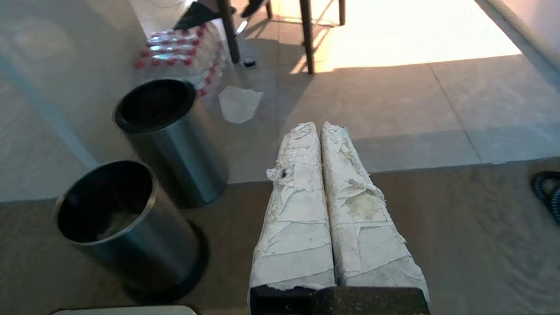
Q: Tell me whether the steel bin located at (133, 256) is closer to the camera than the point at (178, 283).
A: yep
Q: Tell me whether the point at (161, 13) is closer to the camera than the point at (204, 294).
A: nope
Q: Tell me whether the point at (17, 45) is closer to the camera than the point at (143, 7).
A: yep
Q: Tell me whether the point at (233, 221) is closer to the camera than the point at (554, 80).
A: yep
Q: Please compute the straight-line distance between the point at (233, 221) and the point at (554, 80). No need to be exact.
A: around 50 inches
